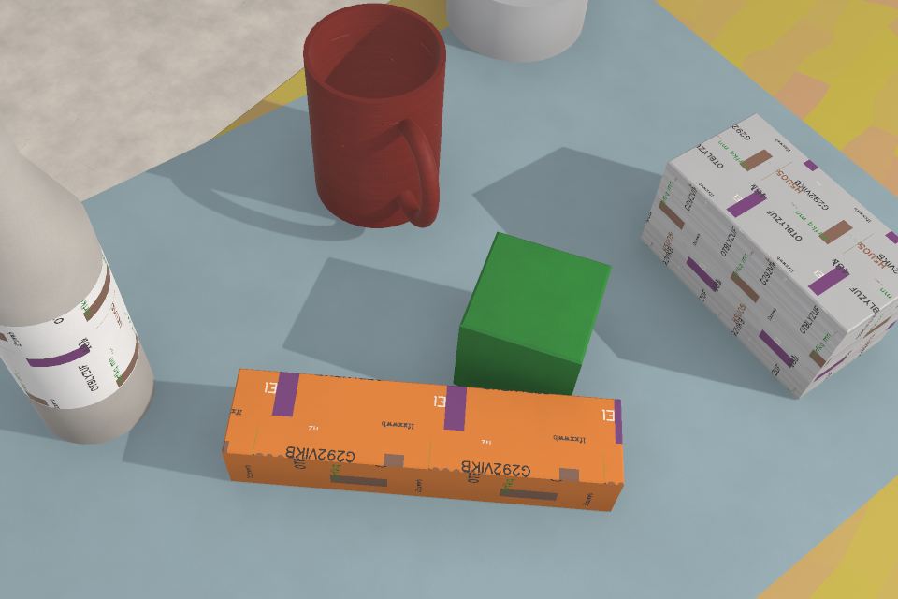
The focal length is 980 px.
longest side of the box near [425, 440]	192 mm
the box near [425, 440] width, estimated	56 mm
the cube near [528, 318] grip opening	62 mm
